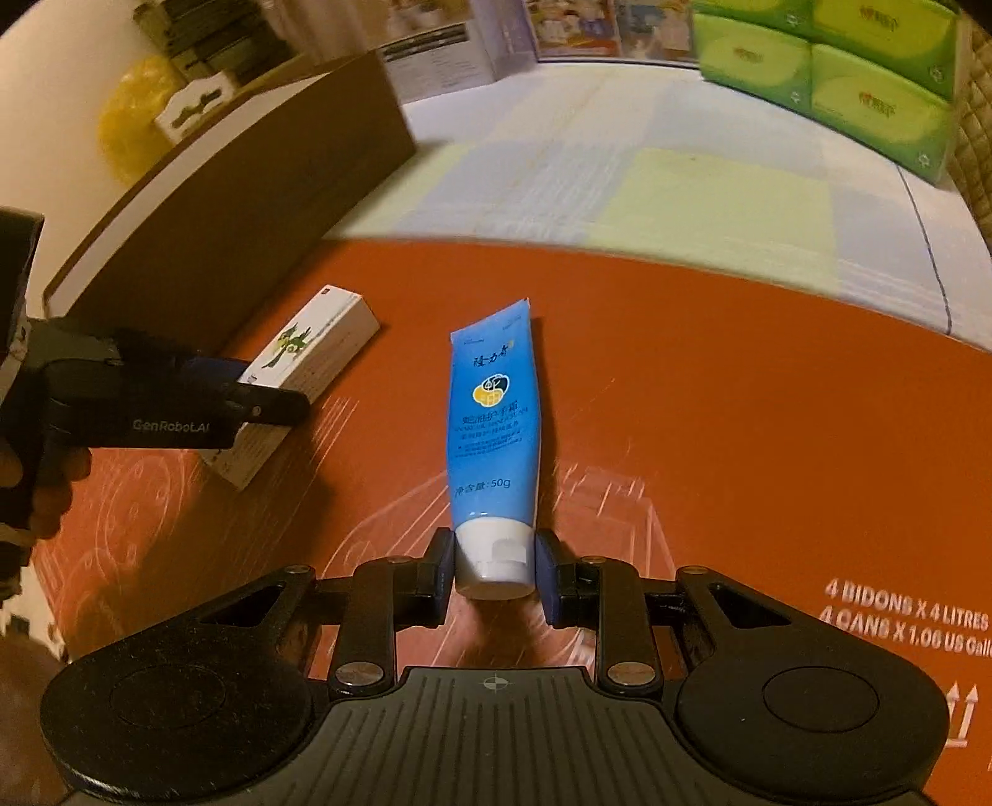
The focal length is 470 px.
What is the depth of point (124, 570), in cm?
23.5
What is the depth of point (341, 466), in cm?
22.6
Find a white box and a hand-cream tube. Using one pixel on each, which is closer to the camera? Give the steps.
White box: at (315, 345), depth ≈ 24.0 cm
Hand-cream tube: at (494, 407), depth ≈ 17.3 cm
Comparison: 17.3 < 24.0
Closer to the camera: hand-cream tube
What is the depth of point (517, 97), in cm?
41.1
